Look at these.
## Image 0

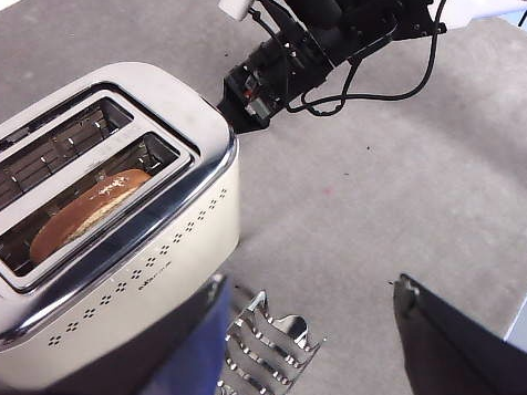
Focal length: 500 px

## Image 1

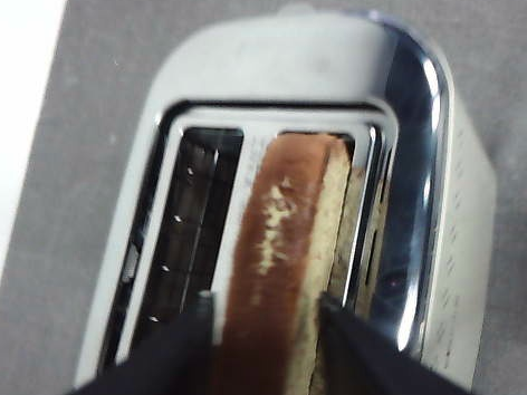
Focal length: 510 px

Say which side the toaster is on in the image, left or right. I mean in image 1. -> right
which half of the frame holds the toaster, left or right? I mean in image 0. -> left
